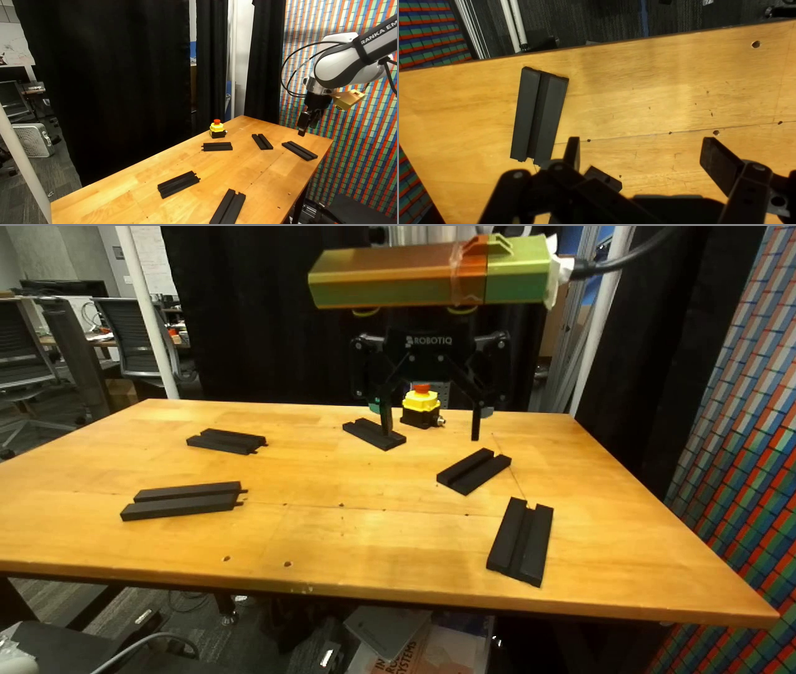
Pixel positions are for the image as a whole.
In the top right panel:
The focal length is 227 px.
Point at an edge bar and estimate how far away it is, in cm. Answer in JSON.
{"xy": [540, 116], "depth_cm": 33.6}
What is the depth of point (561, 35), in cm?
110.5
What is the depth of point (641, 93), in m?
0.329
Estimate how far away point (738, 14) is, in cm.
103.8
